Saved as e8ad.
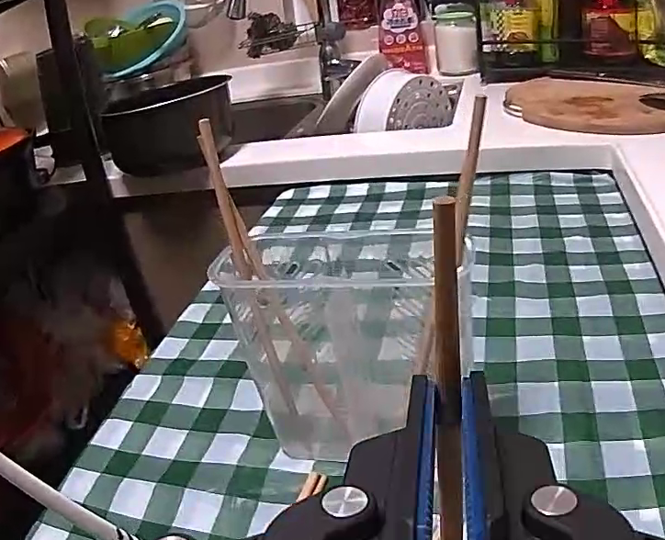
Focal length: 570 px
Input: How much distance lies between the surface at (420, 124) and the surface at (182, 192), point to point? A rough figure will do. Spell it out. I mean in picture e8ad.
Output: Sixteen inches
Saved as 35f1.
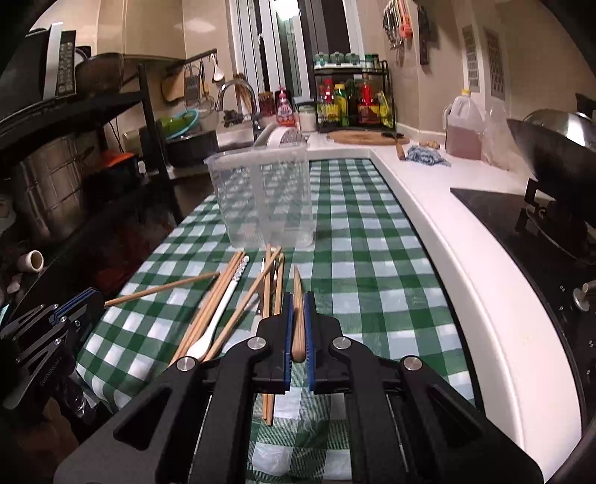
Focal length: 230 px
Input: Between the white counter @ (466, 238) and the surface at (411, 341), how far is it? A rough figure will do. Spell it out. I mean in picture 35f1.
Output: Six inches
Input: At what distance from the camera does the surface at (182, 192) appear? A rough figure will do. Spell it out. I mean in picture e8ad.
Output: Thirty-five inches
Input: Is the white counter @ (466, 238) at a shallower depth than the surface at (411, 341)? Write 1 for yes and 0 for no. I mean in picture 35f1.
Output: 0
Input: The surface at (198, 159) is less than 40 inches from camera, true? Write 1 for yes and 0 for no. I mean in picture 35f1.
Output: 1
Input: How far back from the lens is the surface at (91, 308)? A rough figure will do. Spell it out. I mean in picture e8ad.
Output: Forty inches
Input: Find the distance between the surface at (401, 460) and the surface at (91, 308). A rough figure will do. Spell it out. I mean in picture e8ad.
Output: Forty-one inches
